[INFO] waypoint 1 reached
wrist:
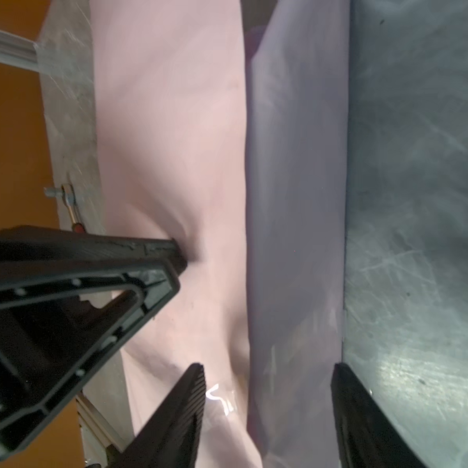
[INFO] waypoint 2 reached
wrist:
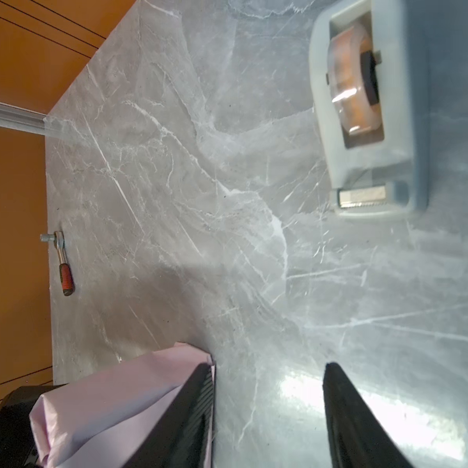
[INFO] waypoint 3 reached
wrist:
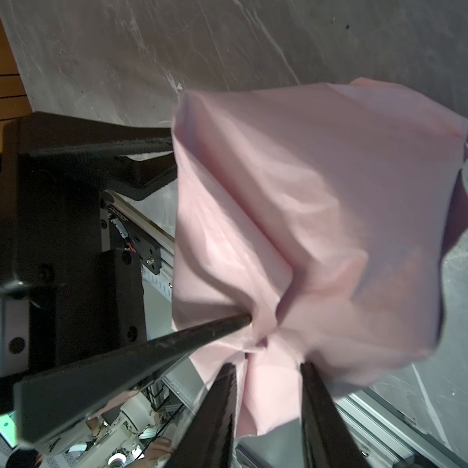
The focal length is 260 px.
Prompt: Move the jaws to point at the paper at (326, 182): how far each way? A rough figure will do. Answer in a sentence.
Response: Centering the claw on the paper at (326, 182) means moving it 2 cm right and 7 cm up.

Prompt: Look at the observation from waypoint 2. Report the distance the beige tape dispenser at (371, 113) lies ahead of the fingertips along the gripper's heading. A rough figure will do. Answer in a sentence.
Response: The forward offset of the beige tape dispenser at (371, 113) from the gripper's fingertips along the approach axis is 8 cm.

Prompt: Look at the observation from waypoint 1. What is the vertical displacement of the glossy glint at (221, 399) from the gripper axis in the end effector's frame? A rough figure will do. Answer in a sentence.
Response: The gripper's vertical error to the glossy glint at (221, 399), expressed in its own frame, is 2 cm down.

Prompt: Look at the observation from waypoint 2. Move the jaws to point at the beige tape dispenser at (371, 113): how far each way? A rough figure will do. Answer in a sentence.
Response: The lateral and vertical move bringing the gripper in line with the beige tape dispenser at (371, 113) is 6 cm right and 8 cm up.

